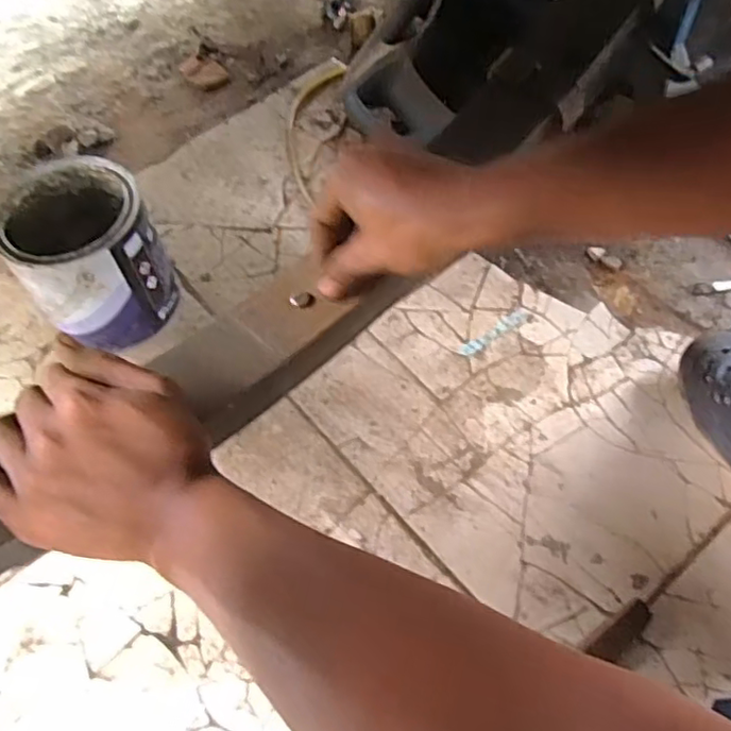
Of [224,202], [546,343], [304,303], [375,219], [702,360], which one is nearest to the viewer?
[375,219]

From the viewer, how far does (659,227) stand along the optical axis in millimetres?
344

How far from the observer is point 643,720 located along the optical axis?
16.9 centimetres

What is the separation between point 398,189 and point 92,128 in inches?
27.52

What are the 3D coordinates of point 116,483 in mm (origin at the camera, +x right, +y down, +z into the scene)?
(-129, 61, 334)

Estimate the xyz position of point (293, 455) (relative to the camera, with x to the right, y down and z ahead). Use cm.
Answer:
(-7.4, 9.3, 67.0)

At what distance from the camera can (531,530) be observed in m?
0.616

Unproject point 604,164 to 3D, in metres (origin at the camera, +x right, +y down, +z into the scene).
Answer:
(0.122, -0.103, 0.338)

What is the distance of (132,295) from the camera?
2.215 feet

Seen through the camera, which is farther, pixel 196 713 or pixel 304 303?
pixel 196 713

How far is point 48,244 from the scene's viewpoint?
73.1 cm

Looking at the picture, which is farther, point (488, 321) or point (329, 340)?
point (488, 321)

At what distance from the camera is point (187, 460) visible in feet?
1.139

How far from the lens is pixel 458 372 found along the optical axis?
2.346ft

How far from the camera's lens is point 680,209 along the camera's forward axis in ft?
1.104

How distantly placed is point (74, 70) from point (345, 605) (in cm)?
101.2

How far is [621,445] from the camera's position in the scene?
0.654m

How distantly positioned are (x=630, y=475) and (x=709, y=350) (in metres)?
0.149

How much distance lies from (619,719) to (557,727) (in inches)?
0.68

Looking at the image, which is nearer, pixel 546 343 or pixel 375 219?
pixel 375 219

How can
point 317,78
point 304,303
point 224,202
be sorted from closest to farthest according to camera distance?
point 304,303 → point 224,202 → point 317,78

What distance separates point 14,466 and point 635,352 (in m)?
0.621

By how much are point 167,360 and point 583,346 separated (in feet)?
1.579
